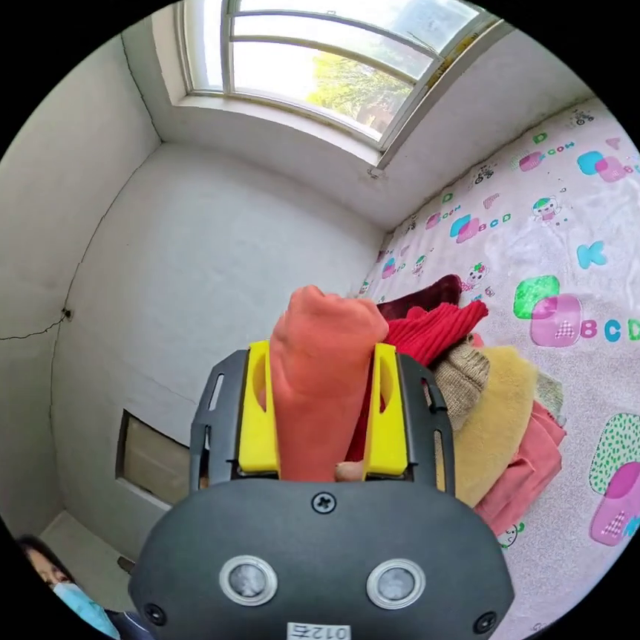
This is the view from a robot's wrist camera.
The surface at (167, 228) is at a depth of 5.1 feet.
The camera is separated from the surface at (218, 347) by 5.7 feet.
The range from the camera to the surface at (168, 319) is 5.3 feet.
The estimated depth of the surface at (202, 249) from the camera is 5.5 feet.
Going straight from the surface at (235, 314) to the surface at (218, 347) covers 1.1 feet.
